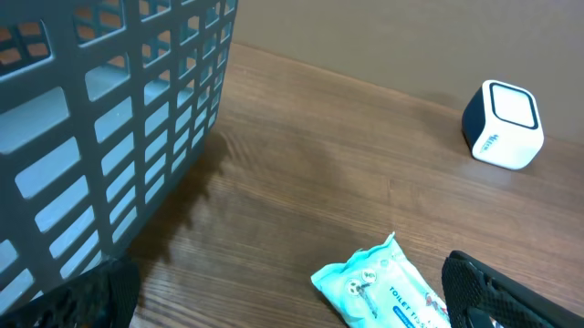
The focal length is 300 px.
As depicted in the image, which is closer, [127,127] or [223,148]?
[127,127]

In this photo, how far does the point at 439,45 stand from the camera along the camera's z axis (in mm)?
524

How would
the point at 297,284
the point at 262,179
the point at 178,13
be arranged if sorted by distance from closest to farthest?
the point at 178,13, the point at 297,284, the point at 262,179

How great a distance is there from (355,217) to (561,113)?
522mm

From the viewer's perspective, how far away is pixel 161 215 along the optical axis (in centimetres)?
26.8

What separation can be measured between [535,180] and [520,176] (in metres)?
0.024

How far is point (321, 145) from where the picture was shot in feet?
1.312

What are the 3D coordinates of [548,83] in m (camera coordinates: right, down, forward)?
(0.459, -0.146, 0.526)

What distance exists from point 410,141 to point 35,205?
1.458 feet

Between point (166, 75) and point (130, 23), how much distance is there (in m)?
0.062

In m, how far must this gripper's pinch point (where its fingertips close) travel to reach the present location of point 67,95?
0.102

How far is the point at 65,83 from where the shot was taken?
10.4 centimetres

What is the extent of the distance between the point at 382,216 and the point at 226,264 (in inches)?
6.88

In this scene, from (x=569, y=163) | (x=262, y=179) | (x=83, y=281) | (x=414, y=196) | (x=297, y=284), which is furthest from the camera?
(x=569, y=163)

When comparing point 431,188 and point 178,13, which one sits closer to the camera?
point 178,13

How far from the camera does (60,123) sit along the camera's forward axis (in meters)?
0.109

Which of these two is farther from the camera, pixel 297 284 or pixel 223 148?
pixel 223 148

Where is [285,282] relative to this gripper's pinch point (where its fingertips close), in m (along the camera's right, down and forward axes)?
(-0.006, 0.065, 0.151)

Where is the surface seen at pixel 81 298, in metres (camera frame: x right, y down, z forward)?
(-0.049, 0.031, 0.068)

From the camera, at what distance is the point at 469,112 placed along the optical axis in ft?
1.622

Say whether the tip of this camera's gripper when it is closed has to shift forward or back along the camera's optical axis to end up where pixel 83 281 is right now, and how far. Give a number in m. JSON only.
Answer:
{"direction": "back", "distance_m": 0.024}

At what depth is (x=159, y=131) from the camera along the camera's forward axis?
0.192 m

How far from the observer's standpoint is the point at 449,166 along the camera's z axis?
0.428 metres

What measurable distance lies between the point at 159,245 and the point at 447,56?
55.3cm

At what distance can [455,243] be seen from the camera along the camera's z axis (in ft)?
1.045

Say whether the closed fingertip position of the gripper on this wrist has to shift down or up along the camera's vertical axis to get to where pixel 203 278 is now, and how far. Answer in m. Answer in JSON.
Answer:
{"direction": "down", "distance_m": 0.057}

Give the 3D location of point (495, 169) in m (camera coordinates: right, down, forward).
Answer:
(0.309, 0.008, 0.447)
